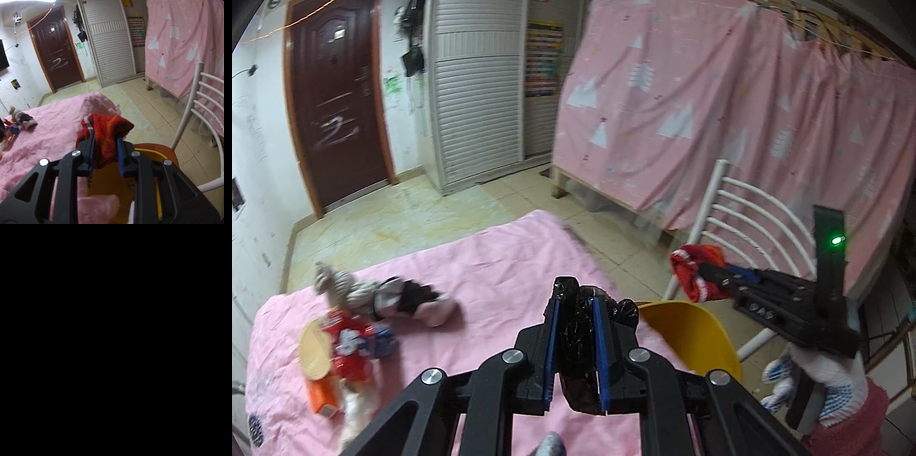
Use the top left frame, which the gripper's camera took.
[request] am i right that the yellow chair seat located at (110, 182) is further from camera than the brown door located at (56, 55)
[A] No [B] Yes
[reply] A
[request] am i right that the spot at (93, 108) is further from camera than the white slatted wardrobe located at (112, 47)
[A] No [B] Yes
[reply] A
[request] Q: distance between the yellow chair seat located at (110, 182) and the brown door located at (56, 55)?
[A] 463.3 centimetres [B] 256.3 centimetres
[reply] B
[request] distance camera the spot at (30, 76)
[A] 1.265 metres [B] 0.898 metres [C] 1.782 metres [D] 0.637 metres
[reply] C
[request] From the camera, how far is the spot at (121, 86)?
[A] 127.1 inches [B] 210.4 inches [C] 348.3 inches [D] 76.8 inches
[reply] D
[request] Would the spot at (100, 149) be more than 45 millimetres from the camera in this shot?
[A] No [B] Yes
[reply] B
